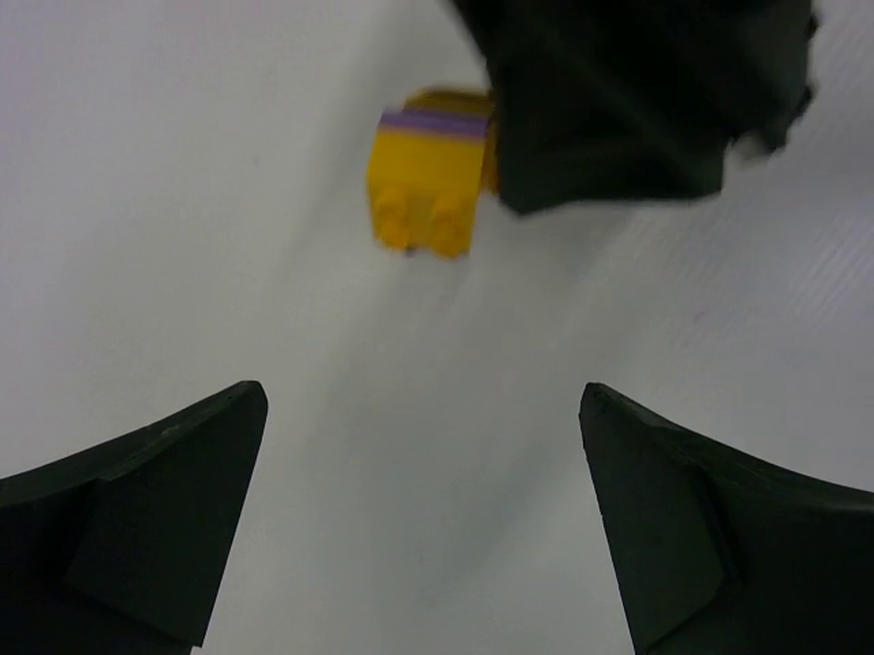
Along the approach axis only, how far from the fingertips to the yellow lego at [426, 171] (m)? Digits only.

0.047

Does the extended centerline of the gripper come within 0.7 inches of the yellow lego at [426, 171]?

No

